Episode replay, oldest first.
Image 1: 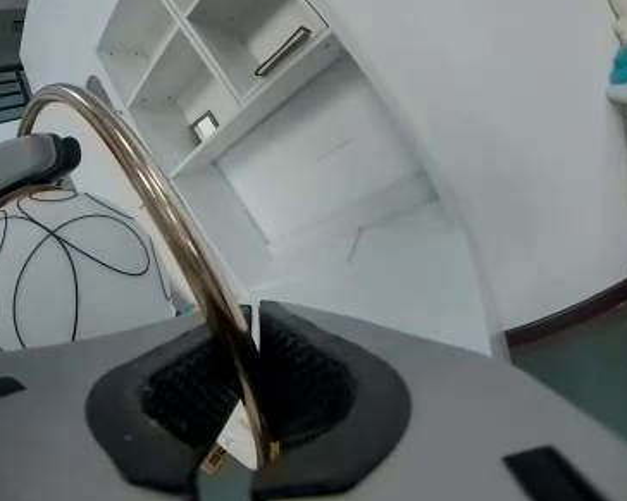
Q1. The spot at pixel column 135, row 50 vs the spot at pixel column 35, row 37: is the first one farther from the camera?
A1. nope

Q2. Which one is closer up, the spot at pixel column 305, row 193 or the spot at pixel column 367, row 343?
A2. spot at pixel column 367, row 343

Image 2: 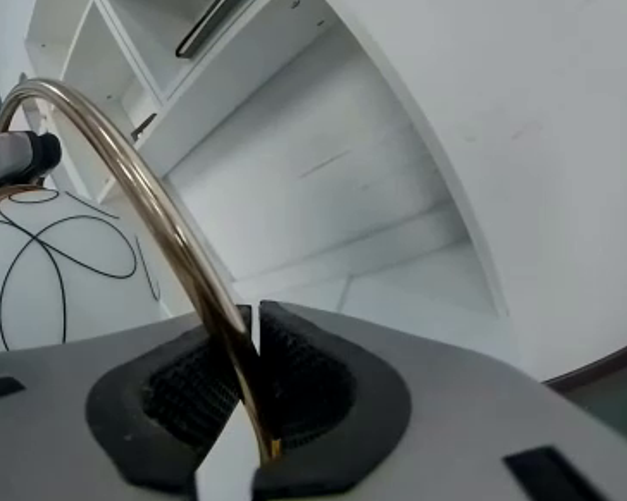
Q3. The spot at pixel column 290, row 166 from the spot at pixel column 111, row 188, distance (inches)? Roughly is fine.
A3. 17

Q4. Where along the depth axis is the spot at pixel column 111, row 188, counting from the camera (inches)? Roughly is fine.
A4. 19

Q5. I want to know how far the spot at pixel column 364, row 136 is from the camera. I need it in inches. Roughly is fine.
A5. 20

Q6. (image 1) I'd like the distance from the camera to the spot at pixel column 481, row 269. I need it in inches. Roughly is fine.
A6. 34

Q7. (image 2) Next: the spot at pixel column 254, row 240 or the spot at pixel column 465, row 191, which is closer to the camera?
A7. spot at pixel column 465, row 191

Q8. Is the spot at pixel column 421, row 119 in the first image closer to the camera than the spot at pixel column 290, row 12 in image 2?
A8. nope

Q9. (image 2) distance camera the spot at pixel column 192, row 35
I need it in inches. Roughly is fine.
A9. 9

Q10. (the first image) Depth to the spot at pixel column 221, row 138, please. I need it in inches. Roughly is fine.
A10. 28

